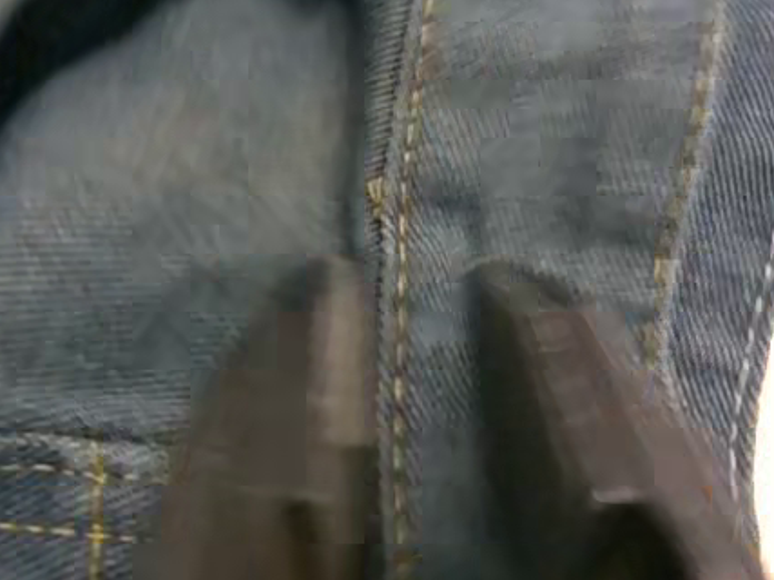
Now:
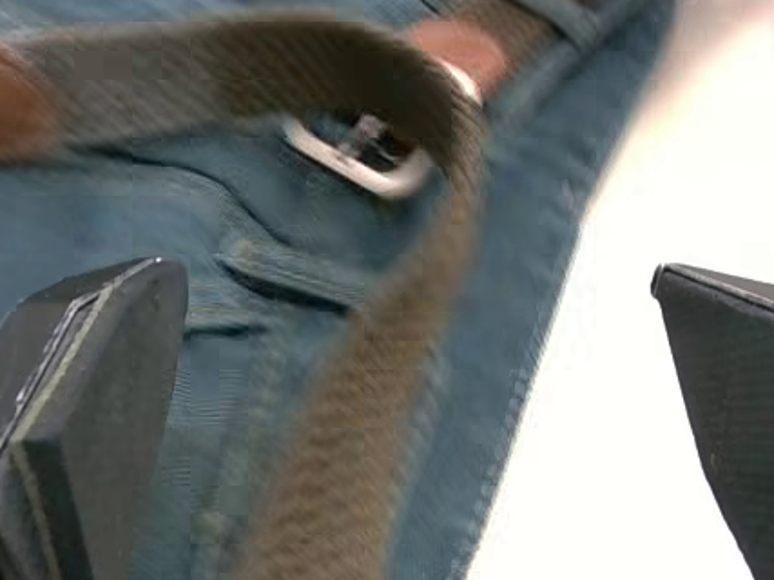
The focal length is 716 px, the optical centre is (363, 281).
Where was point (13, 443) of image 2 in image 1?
on the gripper
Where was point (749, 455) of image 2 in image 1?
on the gripper
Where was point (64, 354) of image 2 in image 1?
moved
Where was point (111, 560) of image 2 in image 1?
on the gripper
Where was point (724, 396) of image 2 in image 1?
on the gripper
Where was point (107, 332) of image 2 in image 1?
on the gripper
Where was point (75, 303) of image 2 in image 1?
on the gripper
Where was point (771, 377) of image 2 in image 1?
on the gripper
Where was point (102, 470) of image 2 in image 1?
on the gripper
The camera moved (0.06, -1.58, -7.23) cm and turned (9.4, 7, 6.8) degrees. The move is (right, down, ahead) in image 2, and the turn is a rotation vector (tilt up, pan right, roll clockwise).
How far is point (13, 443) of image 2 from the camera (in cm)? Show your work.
In image 1: it moves with the camera, so can't triangulate
Depth by eye ≈ 5.9 cm
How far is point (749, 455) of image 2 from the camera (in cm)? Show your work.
In image 1: it moves with the camera, so can't triangulate
Depth by eye ≈ 7.8 cm
